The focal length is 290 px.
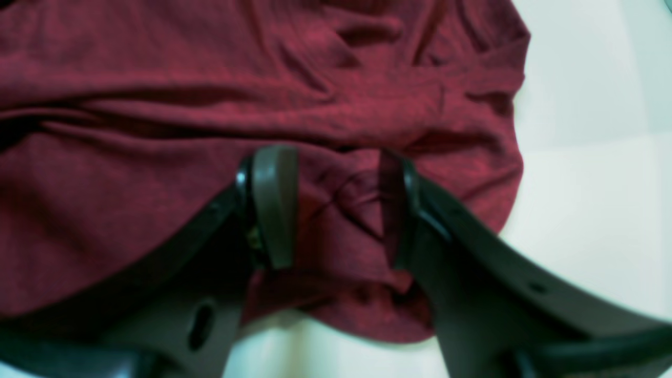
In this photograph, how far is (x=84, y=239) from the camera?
0.352ft

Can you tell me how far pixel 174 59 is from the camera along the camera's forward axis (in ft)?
0.459

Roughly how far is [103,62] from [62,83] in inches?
0.85

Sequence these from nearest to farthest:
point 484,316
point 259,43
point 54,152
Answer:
point 484,316 < point 54,152 < point 259,43

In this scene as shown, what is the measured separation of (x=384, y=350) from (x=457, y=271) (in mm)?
82

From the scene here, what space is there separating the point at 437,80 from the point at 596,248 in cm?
12.9

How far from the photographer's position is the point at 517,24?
175 millimetres

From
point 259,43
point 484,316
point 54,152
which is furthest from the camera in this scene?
point 259,43

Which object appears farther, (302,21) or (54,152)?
(302,21)

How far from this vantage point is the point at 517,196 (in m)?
0.158

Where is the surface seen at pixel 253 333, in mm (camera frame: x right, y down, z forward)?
(-37, 63, 126)

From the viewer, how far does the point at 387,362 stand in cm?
12.9

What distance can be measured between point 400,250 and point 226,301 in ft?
0.174

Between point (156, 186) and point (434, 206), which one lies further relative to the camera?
point (156, 186)

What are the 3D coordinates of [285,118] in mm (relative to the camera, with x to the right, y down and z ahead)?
(-22, -31, 127)

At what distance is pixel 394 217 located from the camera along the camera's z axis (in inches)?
3.82

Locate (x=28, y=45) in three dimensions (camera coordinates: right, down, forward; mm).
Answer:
(-140, -65, 127)

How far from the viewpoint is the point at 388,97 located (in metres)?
0.153

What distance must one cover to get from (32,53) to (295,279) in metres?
0.154

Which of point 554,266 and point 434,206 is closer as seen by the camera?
point 434,206

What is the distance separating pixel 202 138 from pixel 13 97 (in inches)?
3.10

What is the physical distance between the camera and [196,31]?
0.471 feet

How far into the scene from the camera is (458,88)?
16.3 centimetres
